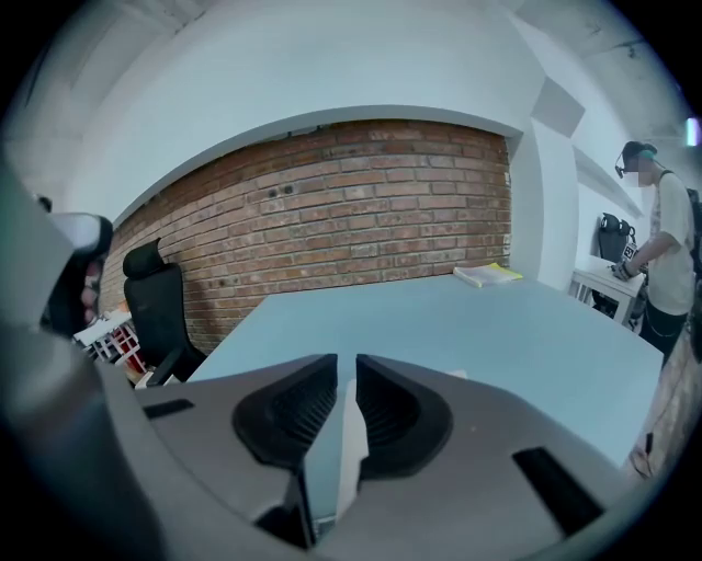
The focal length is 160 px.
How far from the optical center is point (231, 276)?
0.73 metres

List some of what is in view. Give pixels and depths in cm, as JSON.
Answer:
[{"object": "telephone", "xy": [354, 428], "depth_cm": 19.4}]

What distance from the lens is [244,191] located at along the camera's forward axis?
616 mm

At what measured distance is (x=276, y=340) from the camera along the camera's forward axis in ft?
1.38

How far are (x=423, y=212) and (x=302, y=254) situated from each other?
0.55 m

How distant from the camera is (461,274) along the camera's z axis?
64.4 centimetres

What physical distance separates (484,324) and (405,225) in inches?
18.62

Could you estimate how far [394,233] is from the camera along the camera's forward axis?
669 mm

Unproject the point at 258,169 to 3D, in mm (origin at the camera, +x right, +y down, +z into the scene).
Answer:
(-389, -461, 589)

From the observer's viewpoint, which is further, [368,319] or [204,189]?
[204,189]

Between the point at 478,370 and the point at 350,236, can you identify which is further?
the point at 350,236

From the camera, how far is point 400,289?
633 millimetres

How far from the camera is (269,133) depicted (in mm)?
475

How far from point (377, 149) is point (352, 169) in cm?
13.4

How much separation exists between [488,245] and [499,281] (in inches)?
9.36

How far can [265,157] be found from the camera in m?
0.57

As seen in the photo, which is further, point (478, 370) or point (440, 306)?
point (440, 306)

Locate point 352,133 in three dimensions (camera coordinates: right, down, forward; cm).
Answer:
(1.6, -57.9, 54.7)
